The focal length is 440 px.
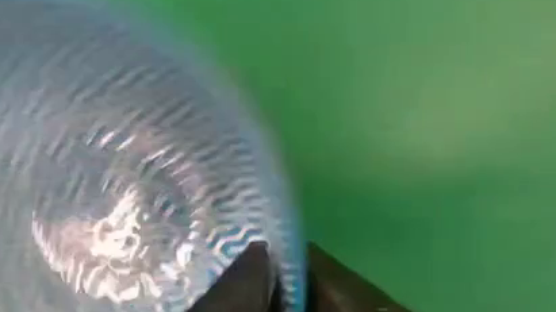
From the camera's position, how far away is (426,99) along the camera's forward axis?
13.2 centimetres

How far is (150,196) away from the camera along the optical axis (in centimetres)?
12.3

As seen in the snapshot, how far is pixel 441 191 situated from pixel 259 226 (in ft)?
0.190

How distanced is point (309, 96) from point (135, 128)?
2.03 inches

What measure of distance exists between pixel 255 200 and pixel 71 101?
5.8cm

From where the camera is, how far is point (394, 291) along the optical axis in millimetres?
140

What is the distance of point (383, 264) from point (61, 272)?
0.328ft

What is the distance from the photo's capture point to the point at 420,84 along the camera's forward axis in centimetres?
13.2

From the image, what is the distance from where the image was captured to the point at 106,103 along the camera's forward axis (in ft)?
0.387

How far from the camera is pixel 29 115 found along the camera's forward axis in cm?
11.9

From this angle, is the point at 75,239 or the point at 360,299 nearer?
the point at 360,299

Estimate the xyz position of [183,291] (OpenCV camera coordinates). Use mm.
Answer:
(-27, 39, 123)

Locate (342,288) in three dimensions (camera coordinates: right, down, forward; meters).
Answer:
(0.011, 0.024, 0.078)

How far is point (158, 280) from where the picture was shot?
0.407 ft

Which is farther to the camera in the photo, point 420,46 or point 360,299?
point 420,46

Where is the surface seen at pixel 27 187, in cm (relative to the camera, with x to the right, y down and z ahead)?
(-7.5, 0.9, 12.4)

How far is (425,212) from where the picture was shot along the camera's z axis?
13.6 centimetres

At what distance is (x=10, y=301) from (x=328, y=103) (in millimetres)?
113

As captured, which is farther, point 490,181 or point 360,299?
point 490,181

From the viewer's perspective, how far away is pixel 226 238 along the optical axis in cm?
11.8
